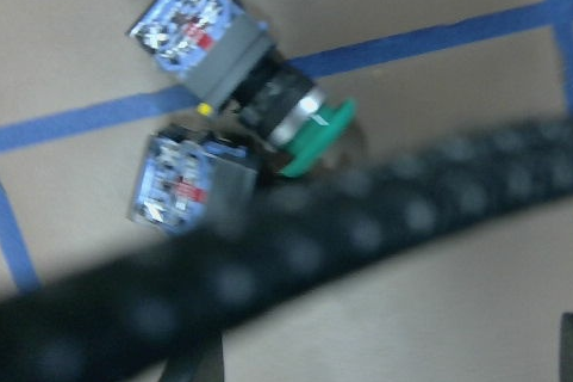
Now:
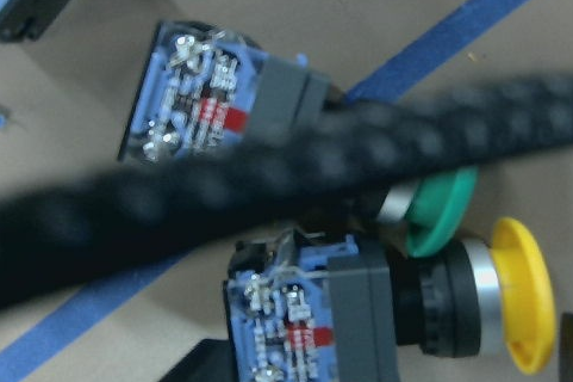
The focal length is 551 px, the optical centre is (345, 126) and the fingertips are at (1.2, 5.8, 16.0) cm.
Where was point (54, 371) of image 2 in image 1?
[23, 155]
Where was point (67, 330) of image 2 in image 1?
[42, 132]
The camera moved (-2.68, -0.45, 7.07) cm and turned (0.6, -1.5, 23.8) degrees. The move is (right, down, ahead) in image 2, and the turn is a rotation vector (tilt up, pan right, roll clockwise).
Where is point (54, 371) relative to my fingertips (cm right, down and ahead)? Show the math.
In image 1: (23, 155)
Lens distortion: small
With the camera's turn undone = (23, 155) rotated by (-0.6, 1.5, -23.8) degrees = (81, 283)
Parallax in y = 283 - 371 = -88 px
Pixels from centre = 283 - 126 = 157 px
Depth = (focal length * move down - pixels from centre * move ahead) / parallax = (551 * (-0.45) - 157 * 7.07) / (-88) = (-247.95 - 1109.99) / (-88) = -1357.94 / (-88) = 15.4 cm
Right of the camera = (x - centre x) * depth / focal length = (54 - 345) * 15.4 / 551 = -8.1 cm
Down from the camera = (y - centre y) * depth / focal length = (371 - 126) * 15.4 / 551 = 6.8 cm
Offset = (right, down, depth) - fingertips = (-8.1, 6.8, 15.4) - (1.2, 5.8, 16.0) = (-9.3, 1.0, -0.6) cm
Between the fingers? no
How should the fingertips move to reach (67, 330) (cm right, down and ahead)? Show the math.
In image 1: (42, 132)
Lens distortion: small
With the camera's turn undone = (42, 132) rotated by (-0.6, 1.5, -23.8) degrees = (89, 255)
Parallax in y = 255 - 330 = -75 px
Pixels from centre = 255 - 126 = 129 px
Depth = (focal length * move down - pixels from centre * move ahead) / parallax = (551 * (-0.45) - 129 * 7.07) / (-75) = (-247.95 - 912.03) / (-75) = -1159.98 / (-75) = 15.5 cm
Right of the camera = (x - centre x) * depth / focal length = (67 - 345) * 15.5 / 551 = -7.8 cm
Down from the camera = (y - centre y) * depth / focal length = (330 - 126) * 15.5 / 551 = 5.7 cm
Offset = (right, down, depth) - fingertips = (-7.8, 5.7, 15.5) - (1.2, 5.8, 16.0) = (-9.0, -0.1, -0.5) cm
Between the fingers? no
